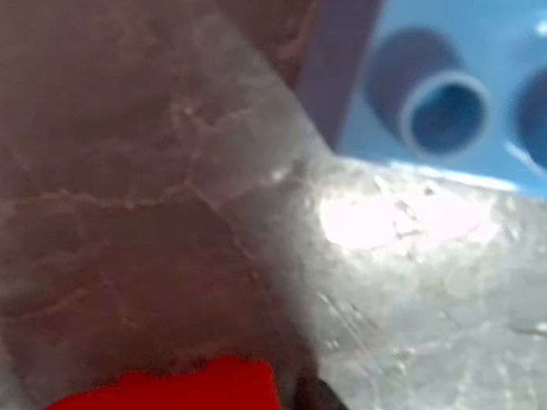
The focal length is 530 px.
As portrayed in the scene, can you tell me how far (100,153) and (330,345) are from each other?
51 mm

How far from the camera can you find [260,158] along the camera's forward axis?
8.2cm

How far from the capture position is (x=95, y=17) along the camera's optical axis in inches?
2.64

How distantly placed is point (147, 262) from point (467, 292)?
2.06 inches

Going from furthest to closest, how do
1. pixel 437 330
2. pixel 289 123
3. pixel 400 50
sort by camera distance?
1. pixel 437 330
2. pixel 289 123
3. pixel 400 50

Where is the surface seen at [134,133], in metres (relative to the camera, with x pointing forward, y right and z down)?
(0.076, -0.020, -0.010)

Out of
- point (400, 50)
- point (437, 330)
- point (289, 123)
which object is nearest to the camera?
point (400, 50)

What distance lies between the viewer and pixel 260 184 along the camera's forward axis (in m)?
0.08

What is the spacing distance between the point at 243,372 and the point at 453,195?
4.3cm

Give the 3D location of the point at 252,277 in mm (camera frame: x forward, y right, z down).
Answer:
(92, -4, 11)

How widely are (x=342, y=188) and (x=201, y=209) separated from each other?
22 millimetres

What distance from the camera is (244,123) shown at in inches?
3.10

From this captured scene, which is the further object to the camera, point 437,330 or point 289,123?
point 437,330

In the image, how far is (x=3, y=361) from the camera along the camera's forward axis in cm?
9.2

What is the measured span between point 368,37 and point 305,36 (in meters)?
0.02

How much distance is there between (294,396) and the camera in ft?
0.35

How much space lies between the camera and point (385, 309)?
10.0cm

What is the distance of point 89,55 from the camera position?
0.07 metres

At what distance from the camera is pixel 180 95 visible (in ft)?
0.24

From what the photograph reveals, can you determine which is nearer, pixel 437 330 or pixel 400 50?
pixel 400 50

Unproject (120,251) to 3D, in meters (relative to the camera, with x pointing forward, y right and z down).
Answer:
(0.085, -0.025, 0.007)
